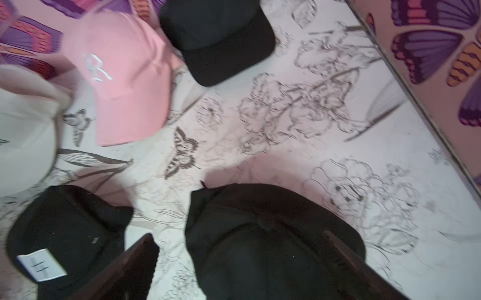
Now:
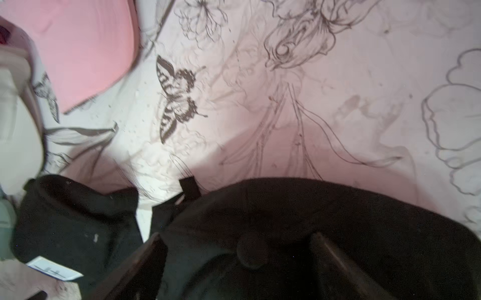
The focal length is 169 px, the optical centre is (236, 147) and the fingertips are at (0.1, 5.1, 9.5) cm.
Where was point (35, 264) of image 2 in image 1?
[34, 256]
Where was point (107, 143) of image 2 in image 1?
[119, 171]
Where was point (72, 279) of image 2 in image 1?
[50, 279]
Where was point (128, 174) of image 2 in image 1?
[130, 197]
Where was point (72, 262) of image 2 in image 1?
[66, 259]
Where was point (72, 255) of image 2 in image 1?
[71, 251]
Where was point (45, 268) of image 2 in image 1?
[39, 262]
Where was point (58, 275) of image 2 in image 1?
[42, 273]
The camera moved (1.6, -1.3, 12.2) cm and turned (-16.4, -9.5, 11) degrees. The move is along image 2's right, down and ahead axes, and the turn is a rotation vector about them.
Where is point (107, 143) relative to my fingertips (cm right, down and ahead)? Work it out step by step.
In image 1: (119, 171)
Lens distortion: small
Corrected for the turn = (119, 171) rotated by (16.4, 9.5, -11) degrees = (159, 140)
Shift in x = 159 − 107 = 52 px
Pixels from centre = 159 − 236 = -77 px
Depth = (focal length × move right − pixels from centre × move ahead) / shift = (169 × 1.6 − (-77) × 12.2) / 52 = (270.4 − (-939.4)) / 52 = 1209.8 / 52 = 23.3 cm
Right of the camera = (x − centre x) × depth / focal length = (107 − 236) × 23.3 / 169 = -17.8 cm
Down from the camera = (y − centre y) × depth / focal length = (143 − 147) × 23.3 / 169 = -0.6 cm
From the fingertips = (right, down, depth) − fingertips = (-17.8, -0.6, 23.3) − (0.1, 5.1, 9.5) = (-17.9, -5.7, 13.8) cm
Would closing now pinch that exact spot? no
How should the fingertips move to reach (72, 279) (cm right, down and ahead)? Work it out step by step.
In image 1: (50, 279)
Lens distortion: small
Corrected for the turn = (50, 279) rotated by (16.4, 9.5, -11) degrees = (141, 224)
Shift in x = 141 − 72 = 69 px
Pixels from centre = 141 − 236 = -95 px
Depth = (focal length × move right − pixels from centre × move ahead) / shift = (169 × 1.6 − (-95) × 12.2) / 69 = (270.4 − (-1159)) / 69 = 1429.4 / 69 = 20.7 cm
Right of the camera ≈ -20.1 cm
Down from the camera ≈ 15.2 cm
From the fingertips = (right, down, depth) − fingertips = (-20.1, 15.2, 20.7) − (0.1, 5.1, 9.5) = (-20.2, 10.1, 11.2) cm
Would closing now pinch that exact spot? no
